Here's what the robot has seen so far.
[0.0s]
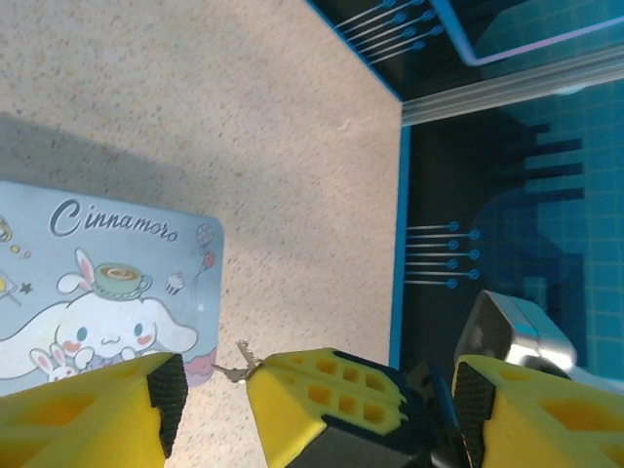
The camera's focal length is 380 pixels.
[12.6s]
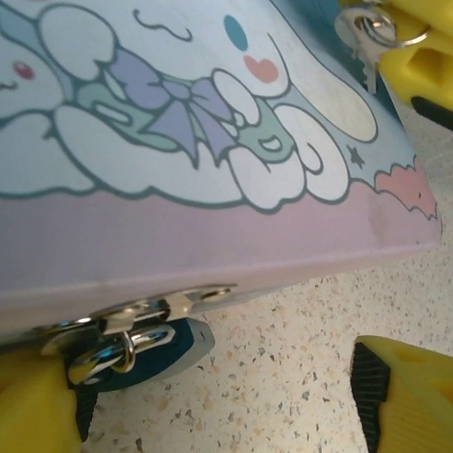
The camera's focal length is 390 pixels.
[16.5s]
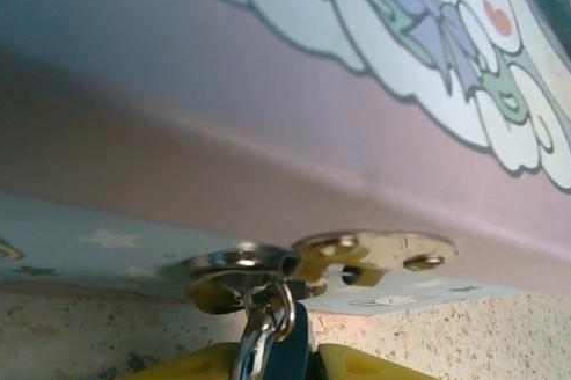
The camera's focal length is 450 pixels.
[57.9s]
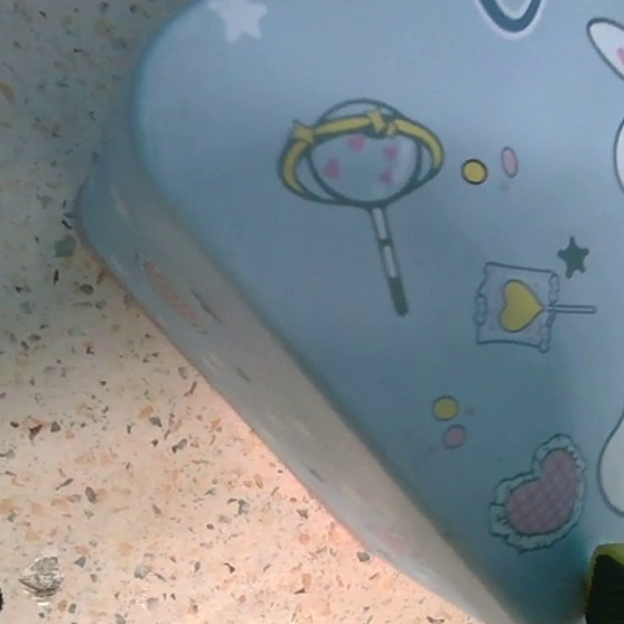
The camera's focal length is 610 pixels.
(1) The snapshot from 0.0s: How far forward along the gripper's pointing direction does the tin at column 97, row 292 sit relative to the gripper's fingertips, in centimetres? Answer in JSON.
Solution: {"value_cm": 11.8}
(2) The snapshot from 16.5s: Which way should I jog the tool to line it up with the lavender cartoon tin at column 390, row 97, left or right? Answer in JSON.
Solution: {"value": "right"}
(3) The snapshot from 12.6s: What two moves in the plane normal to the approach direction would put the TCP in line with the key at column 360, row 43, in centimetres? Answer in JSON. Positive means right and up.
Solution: {"right_cm": 3.2, "up_cm": 6.7}
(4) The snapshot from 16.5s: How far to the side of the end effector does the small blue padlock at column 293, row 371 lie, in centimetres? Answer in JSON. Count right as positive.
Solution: {"right_cm": 0.2}
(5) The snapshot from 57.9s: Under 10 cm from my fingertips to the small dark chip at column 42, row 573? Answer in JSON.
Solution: {"value": true}
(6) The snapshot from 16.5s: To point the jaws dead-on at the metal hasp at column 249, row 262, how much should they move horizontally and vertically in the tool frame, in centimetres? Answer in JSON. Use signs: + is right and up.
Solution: {"right_cm": -0.4, "up_cm": 4.1}
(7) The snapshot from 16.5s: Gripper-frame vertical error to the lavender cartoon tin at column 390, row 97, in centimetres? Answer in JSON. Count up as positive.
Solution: {"up_cm": 6.2}
